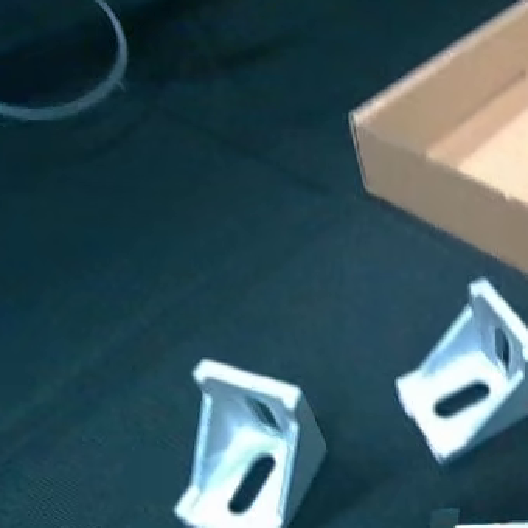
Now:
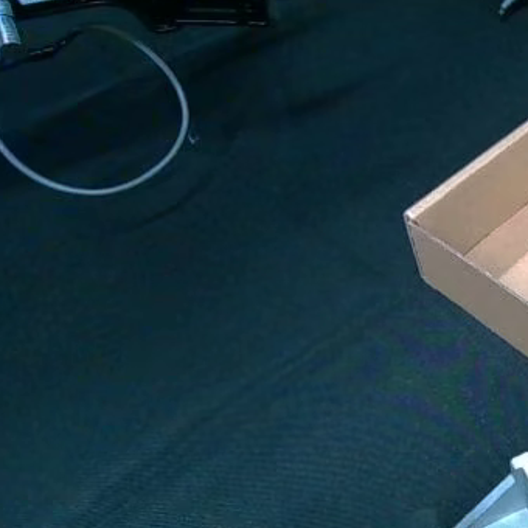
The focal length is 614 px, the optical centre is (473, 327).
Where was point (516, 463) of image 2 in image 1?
[474, 291]
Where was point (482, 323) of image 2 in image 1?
[425, 221]
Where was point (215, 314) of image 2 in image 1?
[165, 229]
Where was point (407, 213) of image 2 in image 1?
[353, 116]
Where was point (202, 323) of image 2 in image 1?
[153, 238]
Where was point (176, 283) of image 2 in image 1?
[121, 206]
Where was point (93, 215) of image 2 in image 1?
[24, 153]
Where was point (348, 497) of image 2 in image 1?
[315, 364]
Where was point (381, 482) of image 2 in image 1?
[345, 349]
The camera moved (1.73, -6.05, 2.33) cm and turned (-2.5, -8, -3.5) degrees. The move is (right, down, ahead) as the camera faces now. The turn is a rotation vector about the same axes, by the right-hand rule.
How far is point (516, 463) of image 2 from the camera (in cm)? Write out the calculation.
In image 1: (474, 291)
Lens distortion: small
With the camera's turn undone = (474, 291) rotated by (2.5, 8, 3.5) degrees = (563, 266)
Shift in y = 266 − 463 = -197 px
Pixels from centre = 266 − 327 = -61 px
Depth = (focal length × move down − pixels from centre × move ahead) ÷ shift = (614 × (-6.05) − (-61) × 2.33) ÷ (-197) = (-3714.7 − (-142.13)) ÷ (-197) = -3572.57 ÷ (-197) = 18.1 cm
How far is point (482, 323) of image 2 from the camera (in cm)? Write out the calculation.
In image 1: (425, 221)
Lens distortion: small
With the camera's turn undone = (425, 221) rotated by (2.5, 8, 3.5) degrees = (518, 193)
Shift in y = 193 − 323 = -130 px
Pixels from centre = 193 − 327 = -134 px
Depth = (focal length × move down − pixels from centre × move ahead) ÷ shift = (614 × (-6.05) − (-134) × 2.33) ÷ (-130) = (-3714.7 − (-312.22)) ÷ (-130) = -3402.48 ÷ (-130) = 26.2 cm
